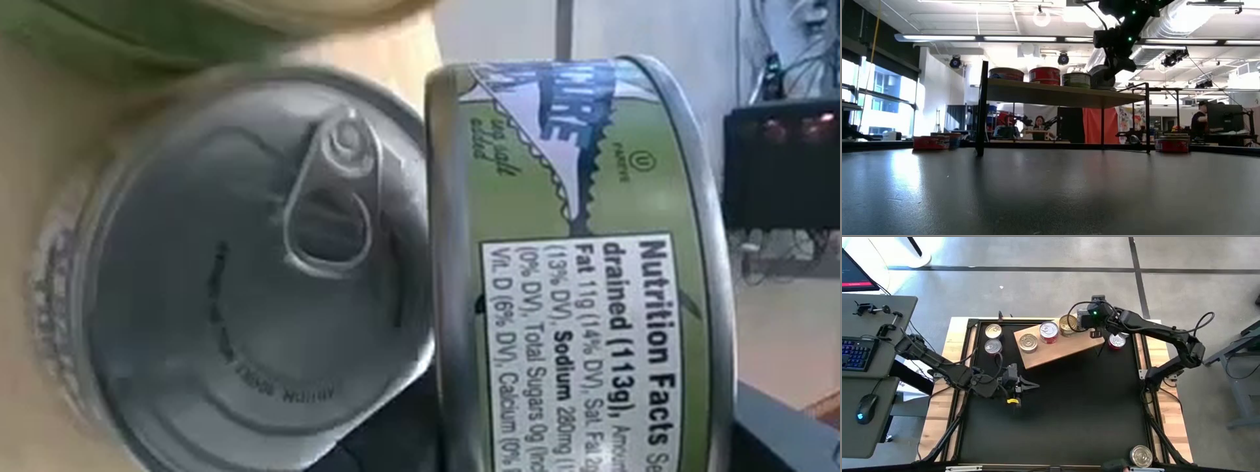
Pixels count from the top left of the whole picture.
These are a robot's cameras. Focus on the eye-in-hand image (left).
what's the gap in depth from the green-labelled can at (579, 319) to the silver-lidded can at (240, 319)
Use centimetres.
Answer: 4.4 cm
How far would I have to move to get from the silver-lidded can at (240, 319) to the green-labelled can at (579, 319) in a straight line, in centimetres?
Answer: 6.4 cm
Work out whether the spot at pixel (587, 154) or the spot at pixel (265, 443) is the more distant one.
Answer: the spot at pixel (265, 443)
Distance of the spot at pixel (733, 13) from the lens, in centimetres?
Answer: 252.6 cm
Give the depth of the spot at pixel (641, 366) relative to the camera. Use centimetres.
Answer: 7.3 cm
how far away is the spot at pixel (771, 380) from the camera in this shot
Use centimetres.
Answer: 282.5 cm
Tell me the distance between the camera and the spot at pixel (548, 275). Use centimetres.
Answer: 7.5 cm
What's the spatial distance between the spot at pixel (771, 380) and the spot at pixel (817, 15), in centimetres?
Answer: 161.5 cm
